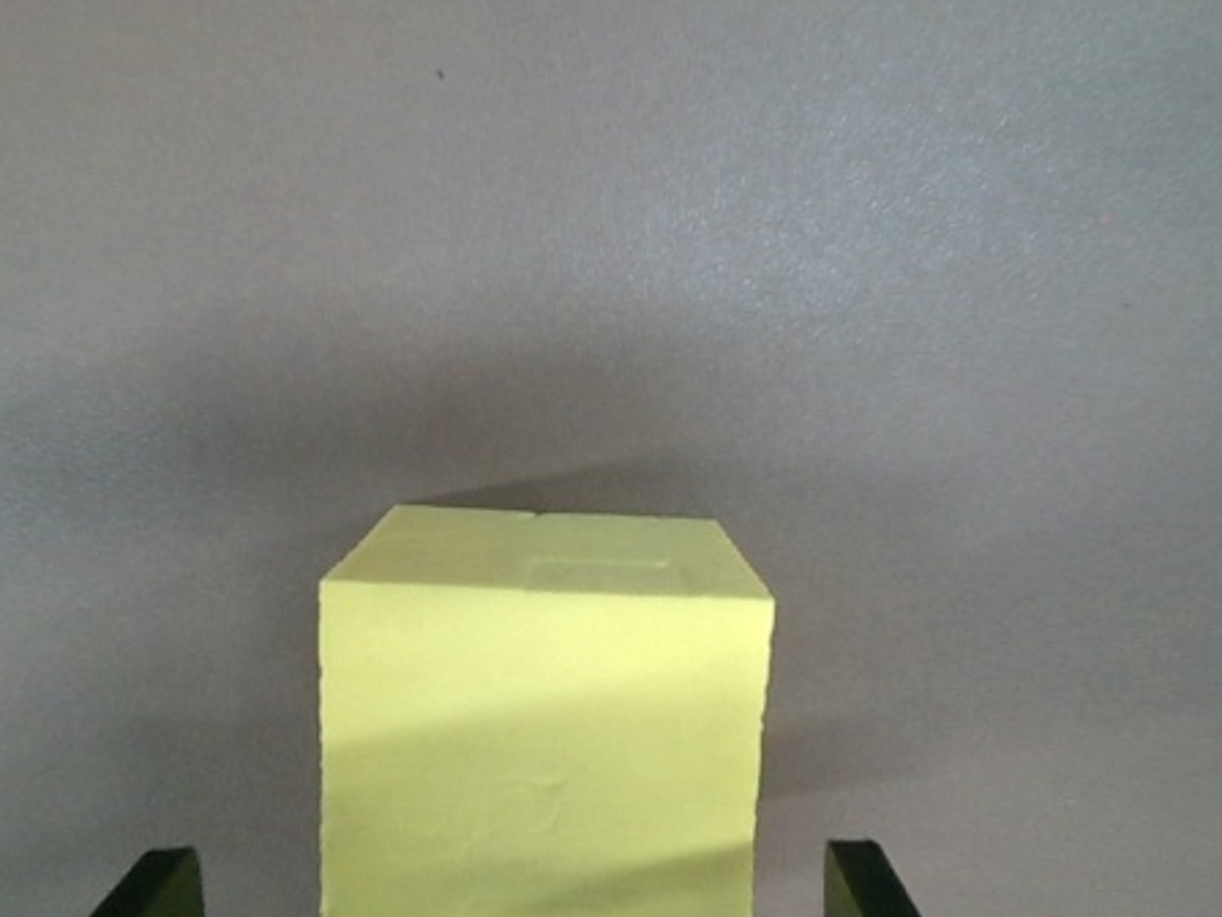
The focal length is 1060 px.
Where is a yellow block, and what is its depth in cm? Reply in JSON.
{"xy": [544, 680], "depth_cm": 14.5}
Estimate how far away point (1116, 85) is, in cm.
19.0
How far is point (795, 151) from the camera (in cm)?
19.2
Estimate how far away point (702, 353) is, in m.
0.197
